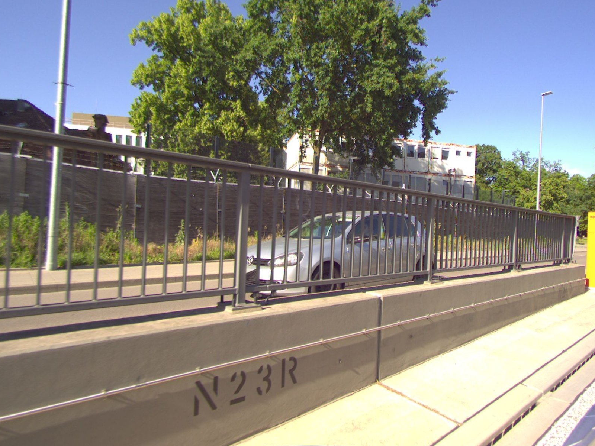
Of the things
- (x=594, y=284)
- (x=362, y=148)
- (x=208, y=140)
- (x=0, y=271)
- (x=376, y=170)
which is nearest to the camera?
(x=0, y=271)

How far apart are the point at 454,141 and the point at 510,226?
31001 mm

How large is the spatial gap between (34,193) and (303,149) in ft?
61.6

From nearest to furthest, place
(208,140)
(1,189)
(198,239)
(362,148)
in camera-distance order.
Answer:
(1,189)
(198,239)
(362,148)
(208,140)

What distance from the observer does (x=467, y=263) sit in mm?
4777

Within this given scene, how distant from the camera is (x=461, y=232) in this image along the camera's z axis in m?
4.63

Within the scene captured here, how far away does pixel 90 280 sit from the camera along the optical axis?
669 cm

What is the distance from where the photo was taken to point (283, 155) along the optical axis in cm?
3957

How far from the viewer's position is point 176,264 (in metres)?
9.15

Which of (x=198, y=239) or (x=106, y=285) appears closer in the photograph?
(x=106, y=285)

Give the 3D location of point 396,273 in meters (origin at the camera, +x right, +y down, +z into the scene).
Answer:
(1.74, 0.85, 6.38)

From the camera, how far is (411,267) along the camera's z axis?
6.71 m

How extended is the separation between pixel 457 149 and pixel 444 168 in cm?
213

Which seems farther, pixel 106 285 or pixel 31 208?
pixel 31 208

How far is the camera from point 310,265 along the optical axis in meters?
5.30

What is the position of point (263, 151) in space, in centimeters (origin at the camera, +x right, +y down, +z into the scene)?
(-324, -659, 3558)

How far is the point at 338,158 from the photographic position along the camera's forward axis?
31495 mm

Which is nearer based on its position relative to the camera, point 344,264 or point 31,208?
point 344,264

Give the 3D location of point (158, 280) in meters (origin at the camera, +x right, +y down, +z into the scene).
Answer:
(-2.73, 1.09, 7.40)

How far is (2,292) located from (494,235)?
24.7 feet

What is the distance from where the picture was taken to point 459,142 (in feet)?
110

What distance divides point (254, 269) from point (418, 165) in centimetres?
2982

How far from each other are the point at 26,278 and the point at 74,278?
694 mm
